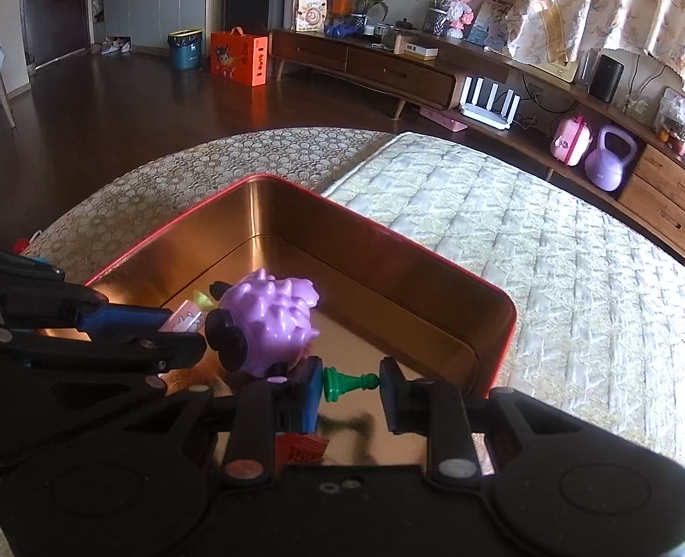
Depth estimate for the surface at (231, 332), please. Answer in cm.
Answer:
Roughly 16.3 centimetres.
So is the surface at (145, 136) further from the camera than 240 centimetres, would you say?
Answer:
No.
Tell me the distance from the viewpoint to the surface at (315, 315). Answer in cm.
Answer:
Roughly 22.8 centimetres.
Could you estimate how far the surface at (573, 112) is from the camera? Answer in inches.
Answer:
Roughly 48.3 inches.
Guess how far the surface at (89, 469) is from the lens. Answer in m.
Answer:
Roughly 0.047 metres.
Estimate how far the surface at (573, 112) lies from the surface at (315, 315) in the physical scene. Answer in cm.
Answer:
Roughly 162.2 centimetres.
